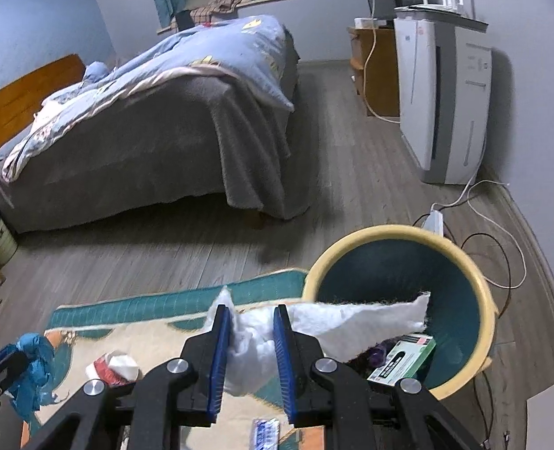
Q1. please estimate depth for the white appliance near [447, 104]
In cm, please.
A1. 66.6 cm from the camera.

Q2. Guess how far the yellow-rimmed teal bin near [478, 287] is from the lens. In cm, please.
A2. Maybe 28.5 cm.

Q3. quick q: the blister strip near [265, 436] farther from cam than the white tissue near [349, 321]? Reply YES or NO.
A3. YES.

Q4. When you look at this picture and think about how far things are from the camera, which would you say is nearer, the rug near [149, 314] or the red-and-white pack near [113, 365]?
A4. The red-and-white pack.

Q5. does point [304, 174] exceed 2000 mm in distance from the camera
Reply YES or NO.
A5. NO.

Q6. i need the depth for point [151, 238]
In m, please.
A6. Roughly 0.894 m.

